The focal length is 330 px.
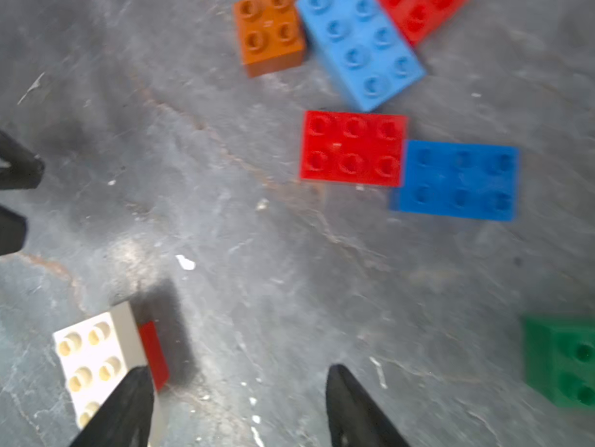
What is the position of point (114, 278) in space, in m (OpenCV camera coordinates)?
(-0.110, 0.031, 0.182)

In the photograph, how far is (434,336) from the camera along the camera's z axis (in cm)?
18.8

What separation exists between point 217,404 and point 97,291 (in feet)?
0.305

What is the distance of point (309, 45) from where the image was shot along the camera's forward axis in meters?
0.181

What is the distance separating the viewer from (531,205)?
18.7 cm

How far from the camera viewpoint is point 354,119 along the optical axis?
16.2 cm

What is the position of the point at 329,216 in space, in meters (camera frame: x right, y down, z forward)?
(0.016, -0.004, 0.185)

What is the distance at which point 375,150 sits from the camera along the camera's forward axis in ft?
0.545

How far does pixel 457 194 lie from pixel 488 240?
3.6cm

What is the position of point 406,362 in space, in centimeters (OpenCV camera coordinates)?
(5.4, 6.6, 18.8)

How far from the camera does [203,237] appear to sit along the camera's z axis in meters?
0.183

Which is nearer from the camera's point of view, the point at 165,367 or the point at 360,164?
the point at 360,164

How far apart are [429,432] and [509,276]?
0.276 ft

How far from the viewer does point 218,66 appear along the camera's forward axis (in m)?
0.179

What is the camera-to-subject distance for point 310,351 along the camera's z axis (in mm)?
186

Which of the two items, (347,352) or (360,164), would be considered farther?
(347,352)

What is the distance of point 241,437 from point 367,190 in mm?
144

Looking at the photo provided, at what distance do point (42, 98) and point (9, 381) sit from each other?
169 mm

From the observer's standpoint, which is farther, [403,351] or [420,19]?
[403,351]

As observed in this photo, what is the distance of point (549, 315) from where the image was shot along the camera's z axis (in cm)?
18.8

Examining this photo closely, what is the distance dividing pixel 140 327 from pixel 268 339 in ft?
0.235
